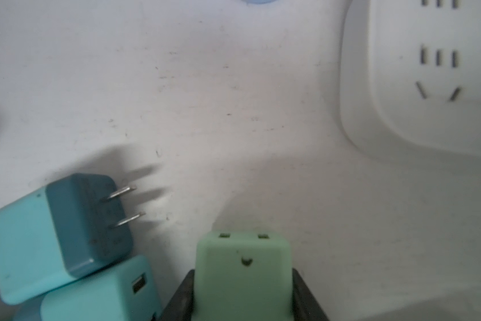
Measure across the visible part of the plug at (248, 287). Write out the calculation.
True size ≈ 3.9 cm
Endpoints: (194, 287), (292, 287)
Apparent size = 292 − 194 = 98 px
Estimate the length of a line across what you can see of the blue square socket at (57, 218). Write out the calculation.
True size ≈ 4.0 cm
Endpoints: (44, 186), (81, 277)
Apparent size = √((81 − 44)² + (277 − 186)²) = 98 px
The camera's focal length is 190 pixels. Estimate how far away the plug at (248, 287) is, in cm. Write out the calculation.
Depth = focal length × true size ÷ apparent size = 190 × 3.9 ÷ 98 = 7.6 cm
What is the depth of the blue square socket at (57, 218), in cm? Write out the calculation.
Depth = focal length × true size ÷ apparent size = 190 × 4.0 ÷ 98 = 7.8 cm
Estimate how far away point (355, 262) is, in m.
0.10
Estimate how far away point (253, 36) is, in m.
0.11
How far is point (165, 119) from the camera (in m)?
0.11
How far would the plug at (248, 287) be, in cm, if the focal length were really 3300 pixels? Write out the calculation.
Depth = focal length × true size ÷ apparent size = 3300 × 3.9 ÷ 98 = 131.3 cm
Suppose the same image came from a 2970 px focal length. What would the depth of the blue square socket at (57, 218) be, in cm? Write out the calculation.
Depth = focal length × true size ÷ apparent size = 2970 × 4.0 ÷ 98 = 121.2 cm
